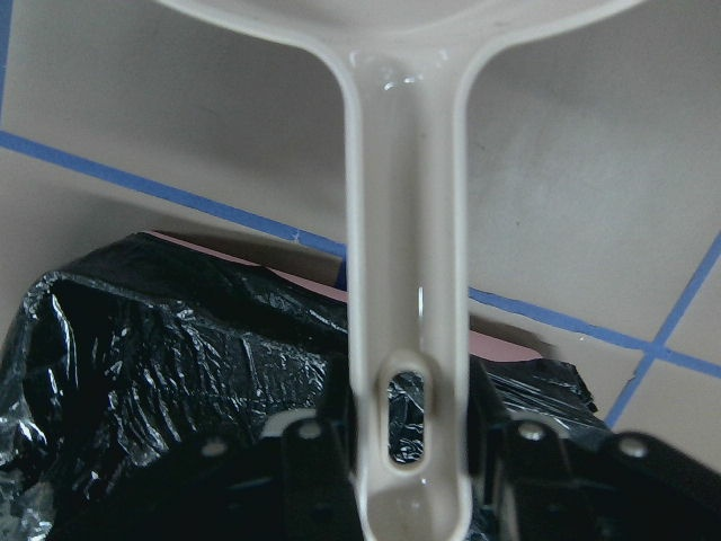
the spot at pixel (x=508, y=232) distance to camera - 0.346 m
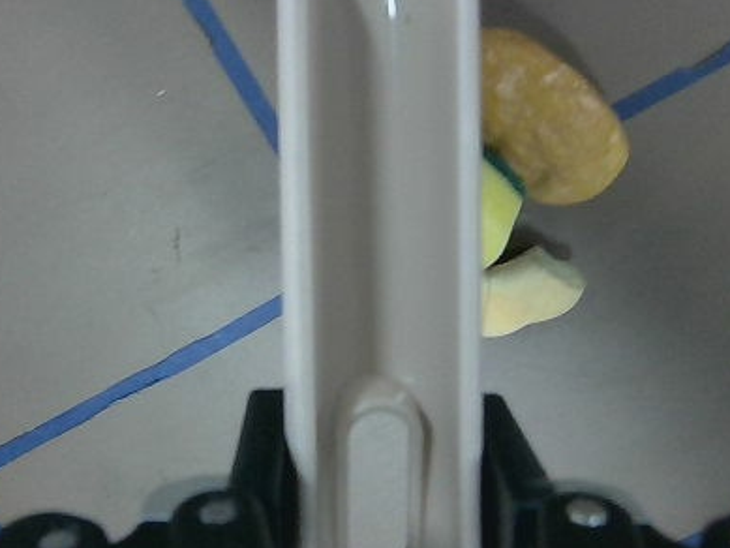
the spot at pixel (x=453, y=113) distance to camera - 0.140 m
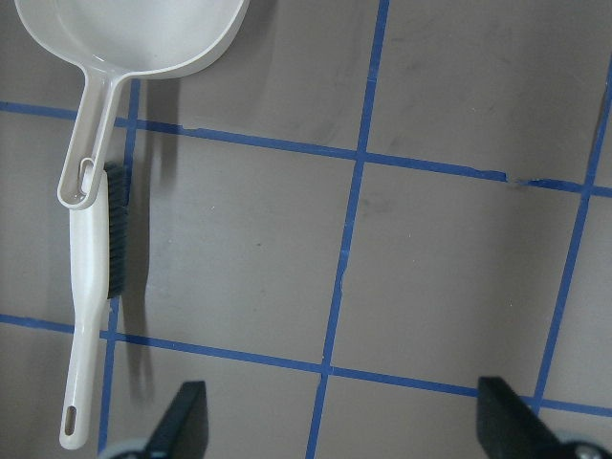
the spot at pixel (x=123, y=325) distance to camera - 0.499 m
